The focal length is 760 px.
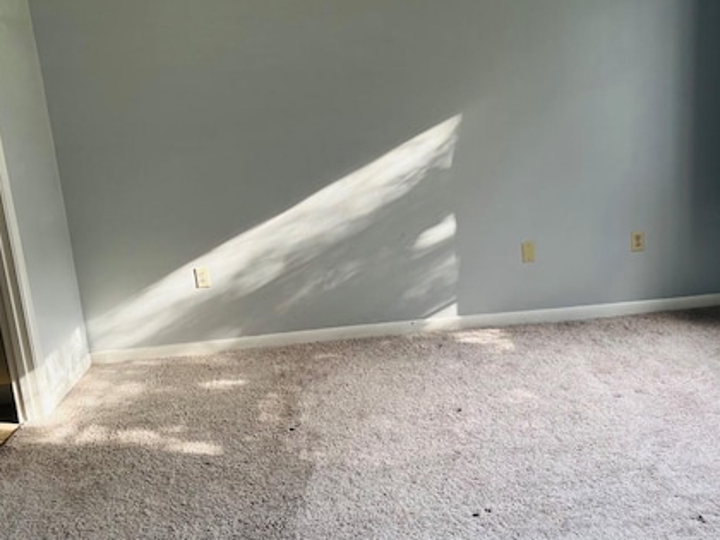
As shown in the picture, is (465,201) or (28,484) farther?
(465,201)

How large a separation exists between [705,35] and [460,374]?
2.14 m

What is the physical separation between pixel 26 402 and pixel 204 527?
1342 millimetres

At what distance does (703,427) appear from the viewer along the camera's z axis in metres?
2.96

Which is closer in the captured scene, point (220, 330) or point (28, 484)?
point (28, 484)

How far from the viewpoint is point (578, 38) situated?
3751 millimetres

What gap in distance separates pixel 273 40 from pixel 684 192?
2302mm

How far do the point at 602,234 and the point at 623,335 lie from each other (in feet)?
1.82

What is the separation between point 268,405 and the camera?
3.51m

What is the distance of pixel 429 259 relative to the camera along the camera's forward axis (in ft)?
13.3

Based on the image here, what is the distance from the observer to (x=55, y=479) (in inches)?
121

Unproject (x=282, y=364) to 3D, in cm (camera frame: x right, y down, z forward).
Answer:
(-39, 48, 395)

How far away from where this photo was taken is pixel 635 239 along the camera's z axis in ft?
13.3

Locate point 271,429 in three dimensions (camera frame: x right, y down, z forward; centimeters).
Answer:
(-37, 67, 330)

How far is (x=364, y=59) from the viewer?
3777 mm

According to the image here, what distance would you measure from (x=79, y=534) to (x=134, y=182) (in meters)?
1.83

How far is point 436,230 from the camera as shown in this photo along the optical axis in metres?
4.01

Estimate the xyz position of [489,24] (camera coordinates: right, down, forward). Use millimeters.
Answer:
(650, -1232, 3729)

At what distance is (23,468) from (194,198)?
1.49 m

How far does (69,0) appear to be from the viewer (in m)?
3.71
